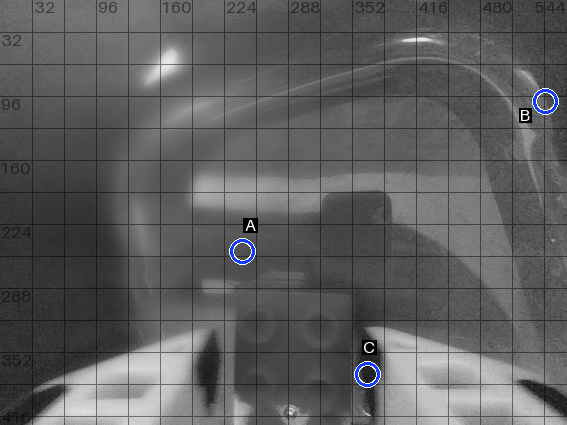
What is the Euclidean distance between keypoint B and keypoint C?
0.090 m
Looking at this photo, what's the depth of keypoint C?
0.095 m
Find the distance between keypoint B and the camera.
0.094 m
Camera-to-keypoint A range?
0.113 m
